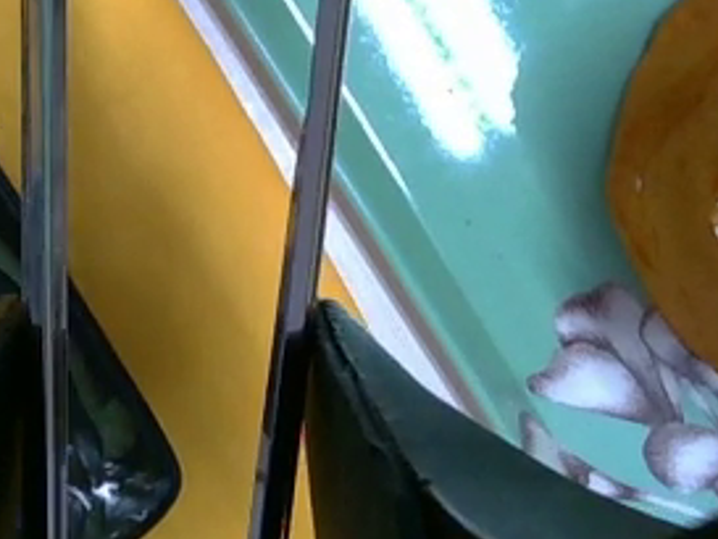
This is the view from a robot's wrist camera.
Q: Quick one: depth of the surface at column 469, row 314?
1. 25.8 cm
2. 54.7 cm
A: 1.
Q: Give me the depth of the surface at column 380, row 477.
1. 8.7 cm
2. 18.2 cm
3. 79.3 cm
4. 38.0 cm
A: 1.
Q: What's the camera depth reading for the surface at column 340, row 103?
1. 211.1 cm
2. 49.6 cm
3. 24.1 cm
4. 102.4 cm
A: 3.
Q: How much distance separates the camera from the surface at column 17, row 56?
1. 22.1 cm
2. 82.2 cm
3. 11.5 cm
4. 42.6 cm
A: 1.
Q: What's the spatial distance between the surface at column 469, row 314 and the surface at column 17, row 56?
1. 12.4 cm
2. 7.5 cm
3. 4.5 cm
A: 1.
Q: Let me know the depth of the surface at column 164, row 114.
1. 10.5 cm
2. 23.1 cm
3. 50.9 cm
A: 2.
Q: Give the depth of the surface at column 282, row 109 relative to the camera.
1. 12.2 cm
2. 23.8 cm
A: 2.
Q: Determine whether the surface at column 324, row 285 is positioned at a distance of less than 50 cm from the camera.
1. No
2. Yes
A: 2.
